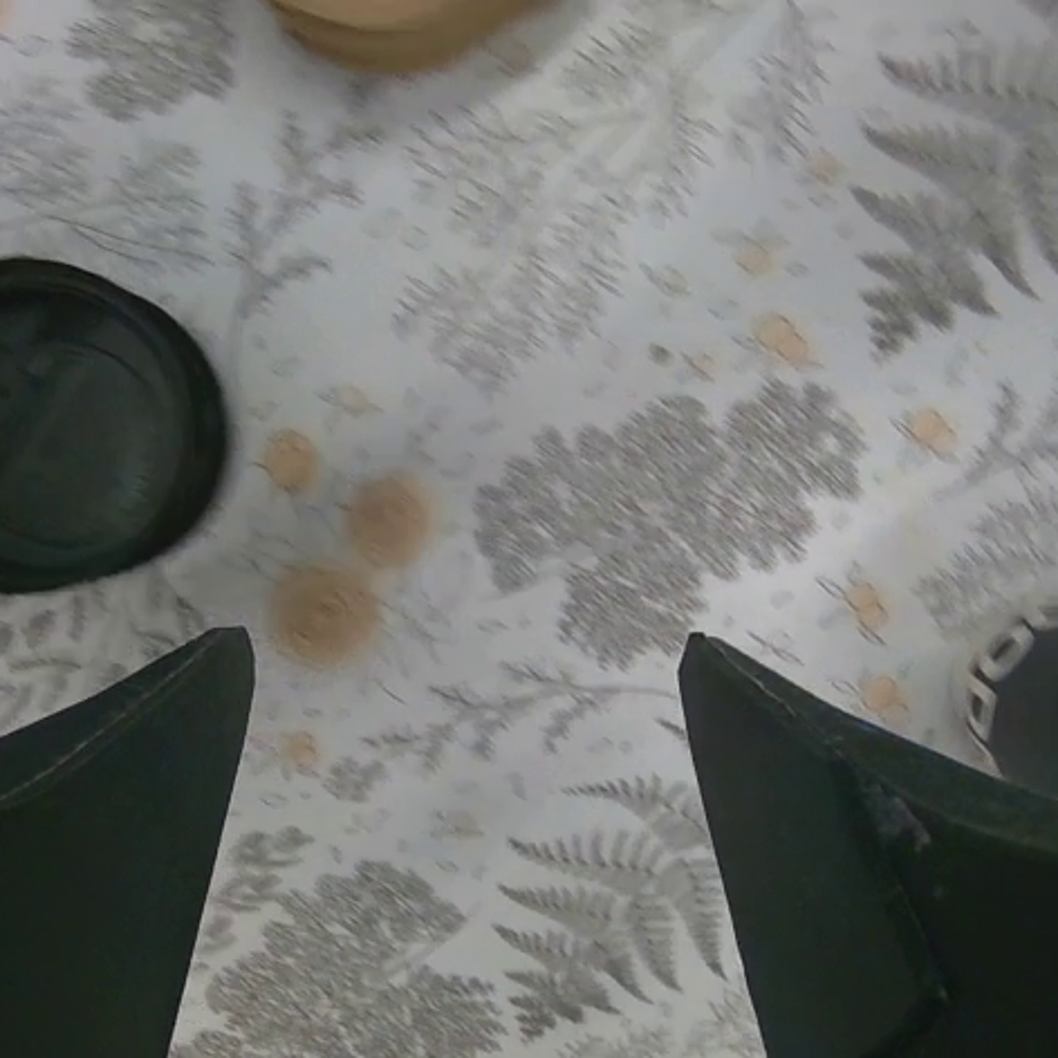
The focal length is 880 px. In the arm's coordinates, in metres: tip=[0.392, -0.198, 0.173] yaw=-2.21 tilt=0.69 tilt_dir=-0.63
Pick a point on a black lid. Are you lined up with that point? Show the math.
Black lid: at (39, 420)
Spot straight below the gripper: (477, 517)
Offset right in the picture ≈ -0.128 m
Offset up in the picture ≈ 0.035 m
Picture right, in the arm's axes = (cos(yaw), sin(yaw)) = (cos(-2.21), sin(-2.21)) = (-0.597, -0.803)
Picture up, in the arm's axes = (-sin(yaw), cos(yaw)) = (0.803, -0.597)
Move = offset right * picture right + offset up * picture up = -0.128 * (-0.597, -0.803) + 0.035 * (0.803, -0.597) = (0.105, 0.082) m
Target = tip + move = (0.392, -0.198) + (0.105, 0.082) = (0.497, -0.116) m
Distance to move = sqrt(0.105^2 + 0.082^2) = 0.133 m
Lined up (within 0.02 m)? 0.133 >= 0.02, so no
